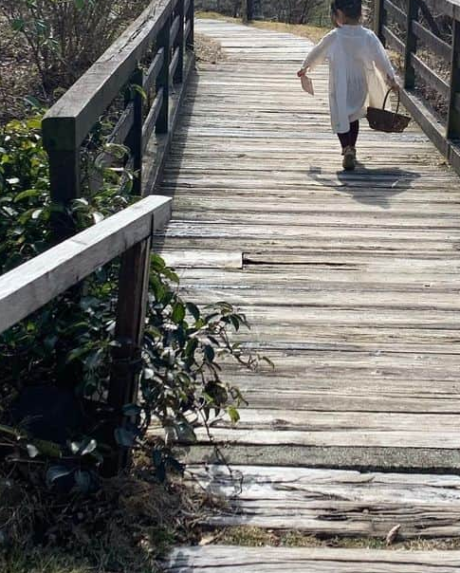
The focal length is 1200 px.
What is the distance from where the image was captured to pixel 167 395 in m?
3.70

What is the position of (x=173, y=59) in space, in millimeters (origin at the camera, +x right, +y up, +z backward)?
(-503, 1990, -10448)

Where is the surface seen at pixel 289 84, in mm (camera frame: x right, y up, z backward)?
(590, 2009, -11833)

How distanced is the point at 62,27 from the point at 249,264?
13.4ft

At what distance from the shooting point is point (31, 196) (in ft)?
12.9

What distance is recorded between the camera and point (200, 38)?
49.5 feet

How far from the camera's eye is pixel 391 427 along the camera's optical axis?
422 cm

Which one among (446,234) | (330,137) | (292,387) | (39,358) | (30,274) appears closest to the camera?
(30,274)

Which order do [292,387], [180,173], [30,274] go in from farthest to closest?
[180,173]
[292,387]
[30,274]

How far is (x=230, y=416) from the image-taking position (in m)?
3.88

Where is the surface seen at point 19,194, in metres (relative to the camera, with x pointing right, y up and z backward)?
(-0.67, 0.30, -3.92)

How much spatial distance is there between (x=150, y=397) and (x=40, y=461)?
14.7 inches

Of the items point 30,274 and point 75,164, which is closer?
point 30,274

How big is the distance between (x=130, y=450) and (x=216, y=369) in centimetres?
70

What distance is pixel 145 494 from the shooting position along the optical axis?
352 cm

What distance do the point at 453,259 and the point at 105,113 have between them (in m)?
3.24

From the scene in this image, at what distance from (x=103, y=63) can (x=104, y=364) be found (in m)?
2.03

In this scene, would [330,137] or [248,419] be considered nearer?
[248,419]

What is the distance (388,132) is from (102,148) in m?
4.60

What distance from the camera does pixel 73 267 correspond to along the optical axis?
10.3 ft

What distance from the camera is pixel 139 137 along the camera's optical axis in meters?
6.11

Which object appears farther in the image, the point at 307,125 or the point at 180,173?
the point at 307,125

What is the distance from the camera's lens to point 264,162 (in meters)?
8.47
